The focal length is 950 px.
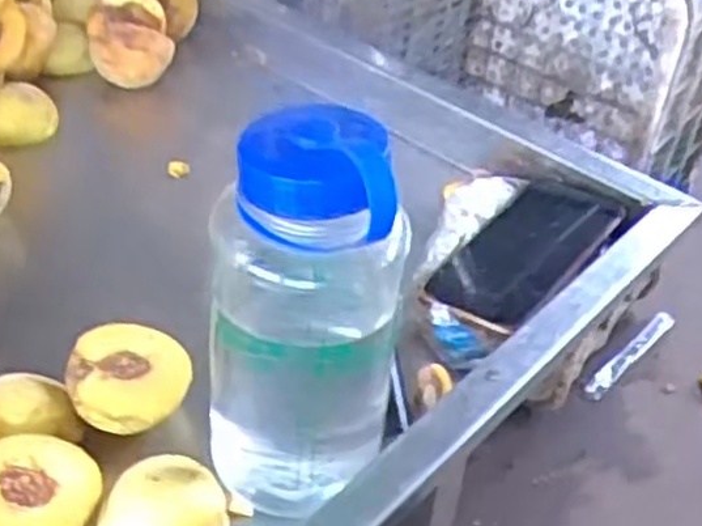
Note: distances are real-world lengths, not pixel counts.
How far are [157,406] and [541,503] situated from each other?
1.963ft

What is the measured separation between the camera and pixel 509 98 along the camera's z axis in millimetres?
1224

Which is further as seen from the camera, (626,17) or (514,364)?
(626,17)

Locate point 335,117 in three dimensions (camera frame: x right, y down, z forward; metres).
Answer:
(-0.007, -0.063, 0.408)

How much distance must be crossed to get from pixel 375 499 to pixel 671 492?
666 mm

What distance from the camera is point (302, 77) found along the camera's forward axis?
2.803 ft

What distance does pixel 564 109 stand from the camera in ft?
3.884

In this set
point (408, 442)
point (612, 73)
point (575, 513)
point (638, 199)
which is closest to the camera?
point (408, 442)

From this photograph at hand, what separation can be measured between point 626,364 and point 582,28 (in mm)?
409

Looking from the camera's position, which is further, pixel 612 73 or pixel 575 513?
pixel 612 73

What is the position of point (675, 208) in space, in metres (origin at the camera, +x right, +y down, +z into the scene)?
(0.224, -0.037, 0.651)

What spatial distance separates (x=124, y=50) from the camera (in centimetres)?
78.8

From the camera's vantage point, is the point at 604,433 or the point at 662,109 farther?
the point at 604,433

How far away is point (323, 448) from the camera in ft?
1.678

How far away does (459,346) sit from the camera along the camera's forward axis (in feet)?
1.936

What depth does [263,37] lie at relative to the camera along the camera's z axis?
2.824ft

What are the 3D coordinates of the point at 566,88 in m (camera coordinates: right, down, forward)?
(0.265, -0.215, 1.158)

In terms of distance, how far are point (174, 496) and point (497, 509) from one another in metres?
0.580

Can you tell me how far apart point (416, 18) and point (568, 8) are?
181 mm

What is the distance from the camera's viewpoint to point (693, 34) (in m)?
0.840

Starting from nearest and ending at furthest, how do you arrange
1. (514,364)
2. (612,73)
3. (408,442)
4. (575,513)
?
(408,442)
(514,364)
(575,513)
(612,73)

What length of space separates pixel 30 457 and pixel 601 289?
34.0 centimetres

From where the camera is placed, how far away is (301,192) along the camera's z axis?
15.08 inches
